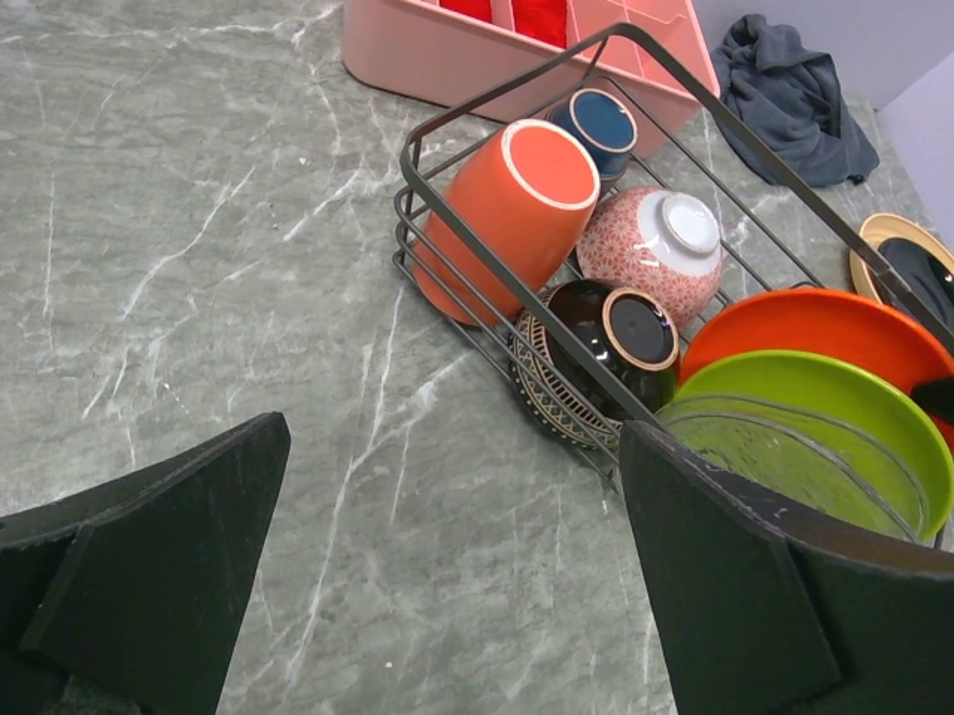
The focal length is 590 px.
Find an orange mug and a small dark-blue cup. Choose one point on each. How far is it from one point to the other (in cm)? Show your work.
Orange mug: pixel (525, 192), depth ≈ 28.0 cm
Small dark-blue cup: pixel (591, 115), depth ≈ 36.4 cm
Offset in the image plane ≈ 8.8 cm
Depth offset = 36.4 - 28.0 = 8.4 cm
Distance = sqrt(offset in the image plane^2 + depth offset^2) = sqrt(8.8^2 + 8.4^2) = 12.2 cm
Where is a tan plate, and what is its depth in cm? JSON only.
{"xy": [883, 227], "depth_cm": 62.9}
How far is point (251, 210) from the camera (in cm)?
36.4
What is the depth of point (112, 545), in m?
0.078
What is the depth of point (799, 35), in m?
0.701
